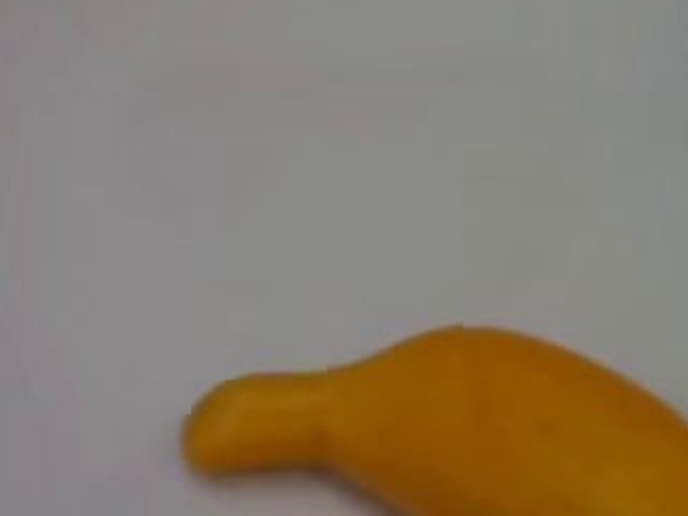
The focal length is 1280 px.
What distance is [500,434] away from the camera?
213mm

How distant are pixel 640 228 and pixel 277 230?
80 millimetres

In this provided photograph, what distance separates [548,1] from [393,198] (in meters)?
0.08

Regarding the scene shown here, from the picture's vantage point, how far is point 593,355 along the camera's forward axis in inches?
10.29

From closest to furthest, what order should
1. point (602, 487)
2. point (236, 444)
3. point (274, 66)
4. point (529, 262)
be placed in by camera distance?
1. point (602, 487)
2. point (236, 444)
3. point (529, 262)
4. point (274, 66)

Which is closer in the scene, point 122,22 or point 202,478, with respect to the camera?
point 202,478

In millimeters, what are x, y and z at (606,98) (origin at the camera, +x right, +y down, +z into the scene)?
(63, -39, 307)

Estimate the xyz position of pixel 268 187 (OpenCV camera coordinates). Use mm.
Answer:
(-17, -16, 293)

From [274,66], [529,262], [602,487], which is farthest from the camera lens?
[274,66]

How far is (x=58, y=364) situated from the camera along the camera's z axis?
0.27 metres

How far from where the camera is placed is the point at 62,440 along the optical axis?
25.5cm

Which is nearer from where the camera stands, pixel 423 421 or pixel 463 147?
pixel 423 421

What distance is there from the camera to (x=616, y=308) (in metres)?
0.27

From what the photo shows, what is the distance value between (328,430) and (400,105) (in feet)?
0.34

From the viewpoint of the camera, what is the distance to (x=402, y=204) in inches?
11.36

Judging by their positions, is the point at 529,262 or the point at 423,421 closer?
the point at 423,421

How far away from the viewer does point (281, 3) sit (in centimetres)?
33.0

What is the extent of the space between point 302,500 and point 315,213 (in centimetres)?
7.0

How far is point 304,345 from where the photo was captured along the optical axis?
266 millimetres

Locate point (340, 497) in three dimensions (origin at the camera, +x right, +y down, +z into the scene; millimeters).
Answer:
(-1, 45, 245)

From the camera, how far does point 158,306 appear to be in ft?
0.90

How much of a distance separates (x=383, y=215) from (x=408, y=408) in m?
0.07
